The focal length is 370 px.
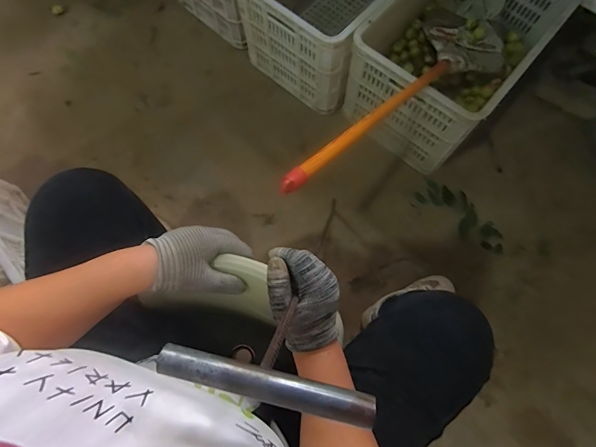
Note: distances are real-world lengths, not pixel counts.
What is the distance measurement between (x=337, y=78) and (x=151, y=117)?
594mm

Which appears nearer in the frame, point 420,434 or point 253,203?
point 420,434

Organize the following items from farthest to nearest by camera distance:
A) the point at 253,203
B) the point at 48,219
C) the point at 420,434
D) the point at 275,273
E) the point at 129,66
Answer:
the point at 129,66 > the point at 253,203 > the point at 48,219 > the point at 420,434 > the point at 275,273

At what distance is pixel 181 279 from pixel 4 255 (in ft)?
1.82

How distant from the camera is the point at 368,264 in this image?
39.45 inches

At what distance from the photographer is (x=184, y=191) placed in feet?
3.45

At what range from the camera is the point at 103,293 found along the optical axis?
1.310 ft

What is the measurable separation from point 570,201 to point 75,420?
132.7cm

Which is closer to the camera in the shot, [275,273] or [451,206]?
[275,273]

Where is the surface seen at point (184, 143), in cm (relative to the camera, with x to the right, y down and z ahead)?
(-34.3, -24.2, 110.2)

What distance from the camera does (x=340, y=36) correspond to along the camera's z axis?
0.85m

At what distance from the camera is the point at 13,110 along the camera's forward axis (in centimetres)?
113.8

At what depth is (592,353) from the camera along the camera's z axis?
0.92 meters

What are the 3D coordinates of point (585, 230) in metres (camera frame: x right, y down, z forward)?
(0.856, 0.022, 1.093)

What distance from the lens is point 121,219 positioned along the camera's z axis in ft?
1.98

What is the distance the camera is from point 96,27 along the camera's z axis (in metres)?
1.21

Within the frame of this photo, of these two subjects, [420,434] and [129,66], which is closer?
[420,434]

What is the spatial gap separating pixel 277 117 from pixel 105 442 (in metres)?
0.93

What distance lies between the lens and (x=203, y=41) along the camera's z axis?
1208 mm

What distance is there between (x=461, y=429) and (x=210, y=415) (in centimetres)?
82.5

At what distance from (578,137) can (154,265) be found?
49.72 inches

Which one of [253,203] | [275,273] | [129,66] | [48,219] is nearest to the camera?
[275,273]

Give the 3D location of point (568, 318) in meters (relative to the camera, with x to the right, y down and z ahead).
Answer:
(0.703, 0.246, 0.957)
